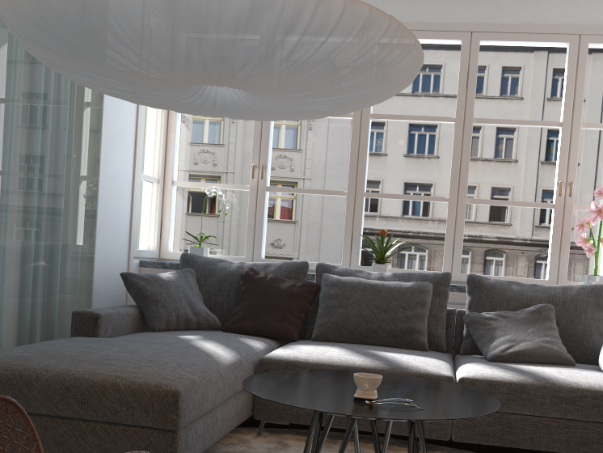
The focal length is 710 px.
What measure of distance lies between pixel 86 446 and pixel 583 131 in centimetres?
5716

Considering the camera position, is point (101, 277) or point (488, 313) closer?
point (488, 313)

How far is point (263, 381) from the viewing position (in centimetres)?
235

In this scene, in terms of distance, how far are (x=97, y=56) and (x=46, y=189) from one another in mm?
1575

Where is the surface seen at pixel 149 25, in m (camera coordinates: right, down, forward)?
(-0.43, -0.56, 2.11)

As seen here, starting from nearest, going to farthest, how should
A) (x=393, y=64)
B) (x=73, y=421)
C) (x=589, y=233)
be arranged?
(x=393, y=64) → (x=73, y=421) → (x=589, y=233)

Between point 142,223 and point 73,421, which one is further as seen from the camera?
point 142,223

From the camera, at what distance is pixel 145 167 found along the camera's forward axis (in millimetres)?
37398

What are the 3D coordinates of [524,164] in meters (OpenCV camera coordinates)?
(17.60, -4.84, 56.43)

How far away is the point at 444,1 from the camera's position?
4.89m

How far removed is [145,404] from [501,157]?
189ft

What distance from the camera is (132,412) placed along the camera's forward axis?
8.17 ft

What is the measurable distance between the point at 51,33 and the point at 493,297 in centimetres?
276

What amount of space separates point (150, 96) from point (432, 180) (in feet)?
190

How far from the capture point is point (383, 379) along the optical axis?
256 centimetres

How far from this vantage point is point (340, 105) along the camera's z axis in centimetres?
270

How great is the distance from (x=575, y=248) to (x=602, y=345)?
54.0m

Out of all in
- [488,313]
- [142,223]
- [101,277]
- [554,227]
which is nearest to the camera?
[488,313]

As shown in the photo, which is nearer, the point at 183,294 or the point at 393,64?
the point at 393,64

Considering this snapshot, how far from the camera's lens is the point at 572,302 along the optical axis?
397 cm

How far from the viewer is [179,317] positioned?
4015 millimetres

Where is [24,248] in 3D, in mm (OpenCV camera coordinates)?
(-1348, 113, 3552)

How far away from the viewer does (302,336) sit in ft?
14.3
